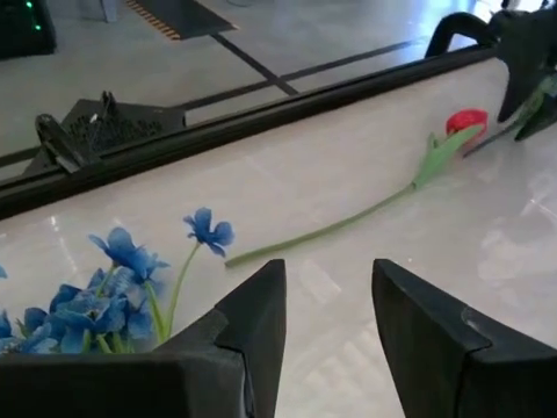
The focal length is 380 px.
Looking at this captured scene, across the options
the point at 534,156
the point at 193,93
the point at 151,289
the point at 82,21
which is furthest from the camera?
the point at 82,21

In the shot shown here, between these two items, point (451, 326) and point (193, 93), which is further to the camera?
point (193, 93)

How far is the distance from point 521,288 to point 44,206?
0.373 meters

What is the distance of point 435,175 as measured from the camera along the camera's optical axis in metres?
0.363

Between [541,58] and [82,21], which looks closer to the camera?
[541,58]

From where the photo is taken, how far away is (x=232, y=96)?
6.007 ft

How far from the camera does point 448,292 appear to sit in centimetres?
27.0

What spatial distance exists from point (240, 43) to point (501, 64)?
6.414ft

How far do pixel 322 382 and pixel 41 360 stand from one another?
20.8 centimetres

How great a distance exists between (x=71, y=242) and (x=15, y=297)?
0.163ft

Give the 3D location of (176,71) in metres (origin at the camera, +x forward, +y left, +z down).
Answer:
(1.968, 0.522, -0.710)

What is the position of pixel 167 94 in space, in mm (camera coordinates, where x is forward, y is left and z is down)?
(1810, 524, -542)

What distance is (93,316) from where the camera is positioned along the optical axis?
0.199 metres

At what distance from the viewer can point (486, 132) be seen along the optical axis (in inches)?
16.76

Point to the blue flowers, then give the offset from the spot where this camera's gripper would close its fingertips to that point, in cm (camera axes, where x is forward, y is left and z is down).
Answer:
[95,292], offset (11.0, 12.0, 2.8)

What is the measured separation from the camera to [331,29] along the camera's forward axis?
101.03 inches

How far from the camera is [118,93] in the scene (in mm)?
1784

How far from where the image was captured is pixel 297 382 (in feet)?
0.716
